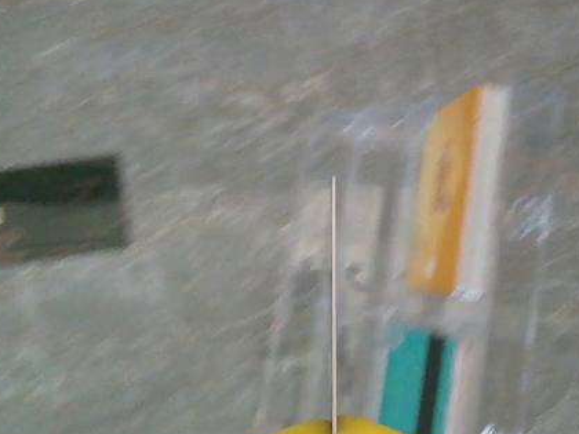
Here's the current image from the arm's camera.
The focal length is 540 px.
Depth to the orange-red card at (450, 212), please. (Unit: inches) 8.6 inches.
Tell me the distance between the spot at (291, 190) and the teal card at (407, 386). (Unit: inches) 5.2 inches.
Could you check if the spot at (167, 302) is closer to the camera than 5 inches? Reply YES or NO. NO.
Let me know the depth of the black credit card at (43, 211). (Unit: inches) 12.2 inches.
